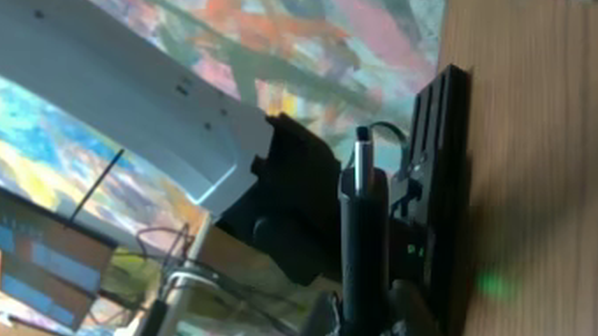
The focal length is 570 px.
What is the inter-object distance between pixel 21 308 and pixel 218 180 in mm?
3344

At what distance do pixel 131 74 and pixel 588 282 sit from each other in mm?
275

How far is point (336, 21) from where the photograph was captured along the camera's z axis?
101.1 cm

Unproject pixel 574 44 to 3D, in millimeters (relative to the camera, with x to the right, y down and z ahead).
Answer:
(199, -88, 390)

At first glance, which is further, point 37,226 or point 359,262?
point 37,226

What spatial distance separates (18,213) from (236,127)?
54.61 inches

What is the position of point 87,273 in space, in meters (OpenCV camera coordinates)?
(-0.628, 0.312, 1.792)

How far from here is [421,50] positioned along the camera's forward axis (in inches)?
39.87

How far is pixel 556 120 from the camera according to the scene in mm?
374

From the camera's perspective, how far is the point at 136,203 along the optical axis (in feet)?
5.953

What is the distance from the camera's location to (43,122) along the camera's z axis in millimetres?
1609

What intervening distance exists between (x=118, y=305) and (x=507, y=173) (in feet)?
7.487

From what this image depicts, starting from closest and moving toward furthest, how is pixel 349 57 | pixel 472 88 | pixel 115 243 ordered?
pixel 472 88
pixel 349 57
pixel 115 243

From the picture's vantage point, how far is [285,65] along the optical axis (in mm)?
1144

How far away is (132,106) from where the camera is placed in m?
0.333

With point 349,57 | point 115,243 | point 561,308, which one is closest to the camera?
point 561,308

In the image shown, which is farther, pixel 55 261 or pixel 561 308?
pixel 55 261

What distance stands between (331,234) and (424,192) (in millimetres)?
105

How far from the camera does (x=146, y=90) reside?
0.334m

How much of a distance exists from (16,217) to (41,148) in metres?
0.232

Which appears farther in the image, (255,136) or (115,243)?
(115,243)

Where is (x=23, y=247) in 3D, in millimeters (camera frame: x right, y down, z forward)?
(-833, 237, 1833)

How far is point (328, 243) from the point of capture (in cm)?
38.2
